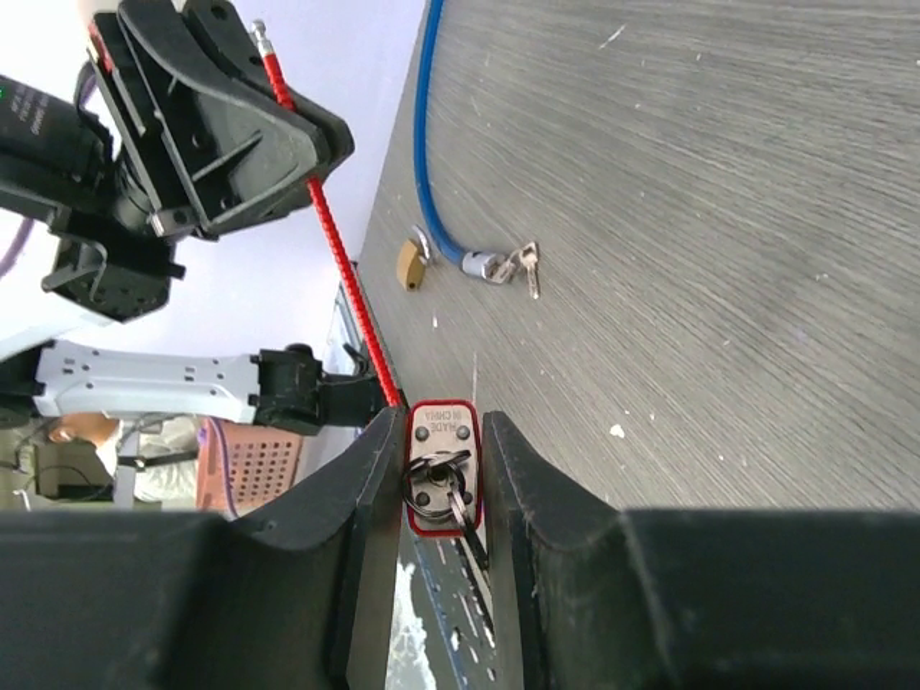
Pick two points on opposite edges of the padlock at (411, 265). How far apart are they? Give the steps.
Physical size ≈ 5.5 cm
Endpoints: (411, 239), (411, 291)
Apparent size = 291 − 239 = 52 px
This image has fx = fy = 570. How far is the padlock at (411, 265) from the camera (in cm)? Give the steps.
Distance = focal length × physical size / apparent size = 570 × 5.5 / 52 = 60.3 cm
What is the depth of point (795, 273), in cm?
22.5
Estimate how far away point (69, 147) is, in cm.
29.8
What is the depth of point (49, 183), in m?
0.30
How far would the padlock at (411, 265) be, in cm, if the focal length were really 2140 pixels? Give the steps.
Distance = focal length × physical size / apparent size = 2140 × 5.5 / 52 = 226.3 cm
